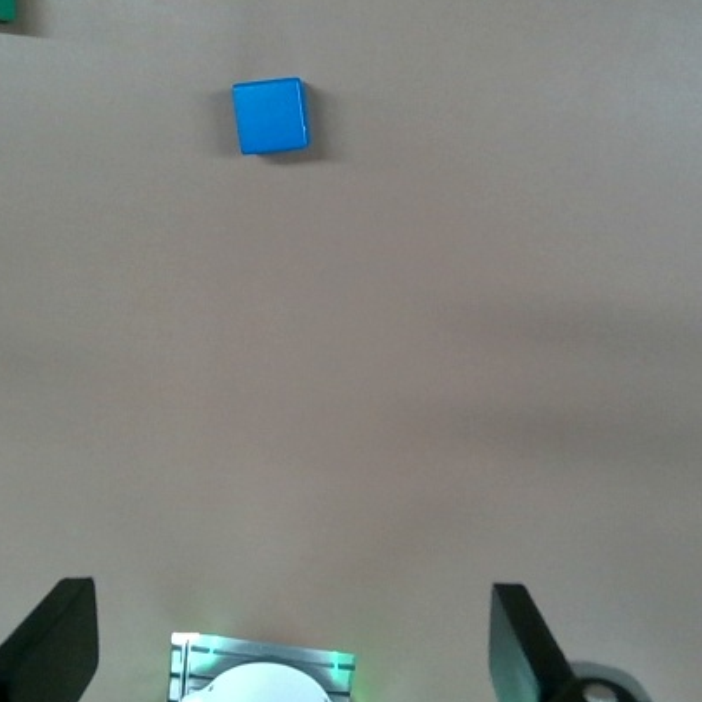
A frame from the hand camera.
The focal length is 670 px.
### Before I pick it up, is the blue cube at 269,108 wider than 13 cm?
No

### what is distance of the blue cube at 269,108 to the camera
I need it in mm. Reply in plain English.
The blue cube at 269,108 has a depth from the camera of 485 mm.

